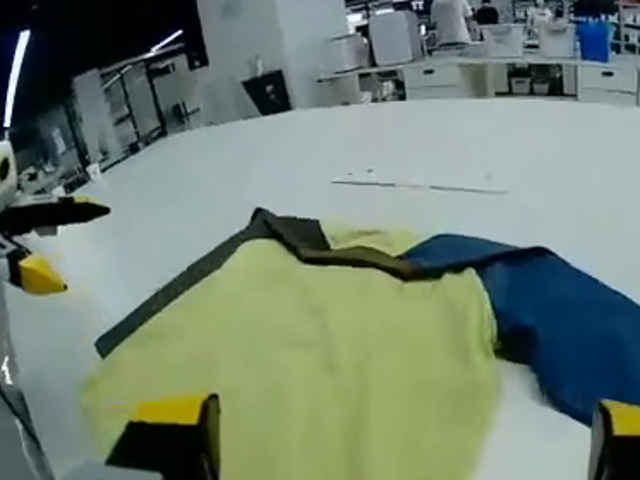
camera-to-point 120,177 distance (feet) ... 4.2
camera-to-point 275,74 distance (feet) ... 8.5
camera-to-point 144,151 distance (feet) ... 5.4
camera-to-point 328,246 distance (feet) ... 1.3
